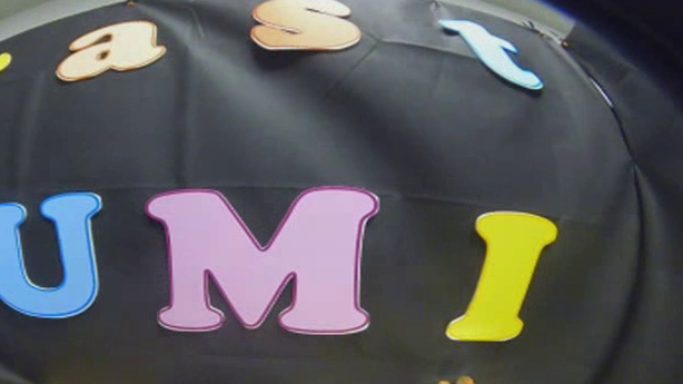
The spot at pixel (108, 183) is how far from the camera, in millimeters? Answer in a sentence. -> From the lens, the spot at pixel (108, 183) is about 552 millimeters away.
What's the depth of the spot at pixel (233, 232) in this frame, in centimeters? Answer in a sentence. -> Relative to the camera, the spot at pixel (233, 232) sits at a depth of 57.7 centimeters.
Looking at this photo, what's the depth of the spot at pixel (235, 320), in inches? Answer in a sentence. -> The spot at pixel (235, 320) appears at a camera distance of 22.2 inches.
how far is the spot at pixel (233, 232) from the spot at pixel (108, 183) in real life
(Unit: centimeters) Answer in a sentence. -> A string stretched from the spot at pixel (108, 183) to the spot at pixel (233, 232) would measure 28.0 centimeters.
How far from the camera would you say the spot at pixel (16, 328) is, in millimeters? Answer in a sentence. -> The spot at pixel (16, 328) appears at a camera distance of 407 millimeters.
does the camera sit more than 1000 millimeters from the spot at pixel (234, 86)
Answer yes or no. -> No
